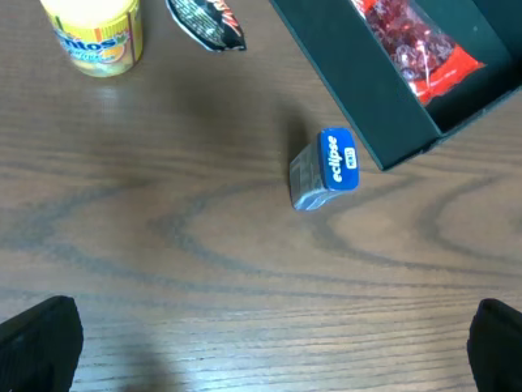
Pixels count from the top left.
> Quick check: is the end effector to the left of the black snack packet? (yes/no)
no
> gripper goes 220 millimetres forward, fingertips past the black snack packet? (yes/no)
no
